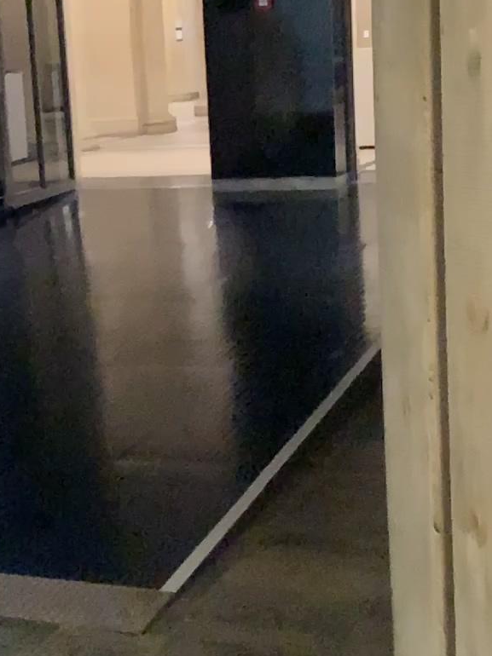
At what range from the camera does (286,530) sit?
445 centimetres

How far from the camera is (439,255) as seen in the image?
1554mm

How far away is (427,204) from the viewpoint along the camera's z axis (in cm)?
157

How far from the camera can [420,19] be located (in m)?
1.52

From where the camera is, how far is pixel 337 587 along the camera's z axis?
3992mm
